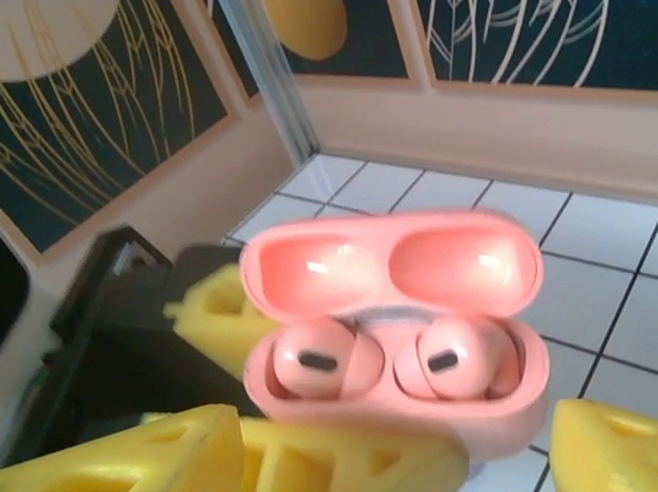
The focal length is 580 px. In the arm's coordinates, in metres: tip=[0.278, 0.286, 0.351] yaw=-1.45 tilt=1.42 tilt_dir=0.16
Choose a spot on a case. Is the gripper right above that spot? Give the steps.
Case: pixel (398, 412)
Spot straight below the gripper: (420, 483)
Gap right in the image: about -0.002 m
Gap up in the image: about 0.010 m
Image right, in the arm's axes = (cos(yaw), sin(yaw)) = (cos(-1.45), sin(-1.45)) = (0.121, -0.993)
Image up, in the arm's axes = (-sin(yaw), cos(yaw)) = (0.993, 0.121)
Move = gap right * image right + gap up * image up = -0.002 * (0.121, -0.993) + 0.010 * (0.993, 0.121) = (0.010, 0.003) m
Target = tip + move = (0.278, 0.286) + (0.010, 0.003) = (0.288, 0.289) m
Length of the move = sqrt(0.010^2 + 0.003^2) = 0.010 m
Lined up (within 0.02 m)? 0.010 < 0.02, so yes
